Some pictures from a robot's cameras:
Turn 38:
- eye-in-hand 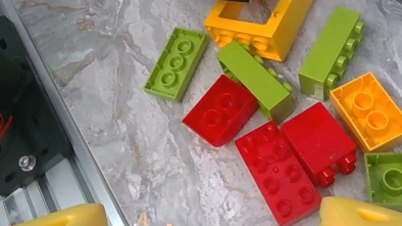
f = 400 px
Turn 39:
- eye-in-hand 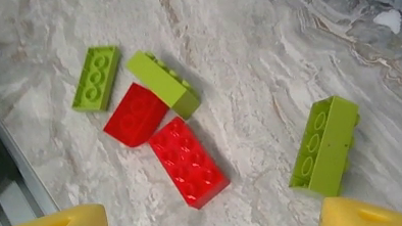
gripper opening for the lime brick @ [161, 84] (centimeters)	2
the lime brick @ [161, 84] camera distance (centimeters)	32
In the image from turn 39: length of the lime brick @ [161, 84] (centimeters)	7
